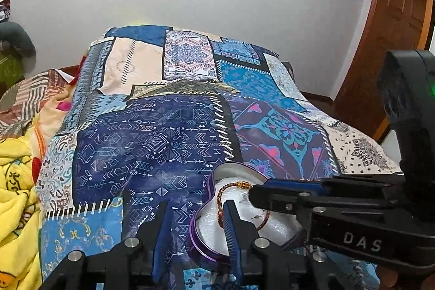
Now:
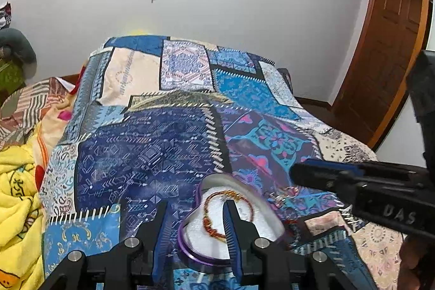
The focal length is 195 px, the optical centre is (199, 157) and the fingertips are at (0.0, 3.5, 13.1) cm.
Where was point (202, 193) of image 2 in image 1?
[214, 184]
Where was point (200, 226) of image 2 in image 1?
[214, 221]
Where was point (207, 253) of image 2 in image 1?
[221, 251]
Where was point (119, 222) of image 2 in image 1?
[121, 217]
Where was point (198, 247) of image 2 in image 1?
[211, 244]
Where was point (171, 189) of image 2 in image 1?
[179, 180]
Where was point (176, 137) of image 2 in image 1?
[183, 125]
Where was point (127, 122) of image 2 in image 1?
[130, 109]
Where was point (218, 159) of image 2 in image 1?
[228, 148]
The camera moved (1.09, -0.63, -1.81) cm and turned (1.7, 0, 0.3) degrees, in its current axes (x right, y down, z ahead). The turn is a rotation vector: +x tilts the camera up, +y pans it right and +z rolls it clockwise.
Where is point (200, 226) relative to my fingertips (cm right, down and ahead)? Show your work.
Match in image 1: (214, 221)
Lens distortion: small
Without the rotation = (214, 221) rotated by (-1.7, 0, -0.3) degrees = (215, 227)
Shift in x = 215 − 200 = 15 px
Pixels from centre = 215 − 199 = 16 px
Depth = (focal length × move right − pixels from centre × move ahead) / shift = (195 × 1.09 − 16 × (-1.81)) / 15 = (212.55 − (-28.96)) / 15 = 241.51 / 15 = 16.1 cm
Right of the camera ≈ 0.1 cm
Down from the camera ≈ 6.0 cm
Offset = (right, down, depth) − fingertips = (0.1, 6.0, 16.1) − (0.0, 3.5, 13.1) = (0.1, 2.5, 3.0) cm
Between the fingers? no
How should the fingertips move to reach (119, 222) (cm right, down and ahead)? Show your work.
Match in image 1: (121, 217)
Lens distortion: too large to triangulate
Estimated depth ≈ 18.1 cm
Right of the camera ≈ -8.3 cm
Down from the camera ≈ 6.8 cm
Offset = (right, down, depth) − fingertips = (-8.3, 6.8, 18.1) − (0.0, 3.5, 13.1) = (-8.3, 3.3, 5.0) cm
Between the fingers? no
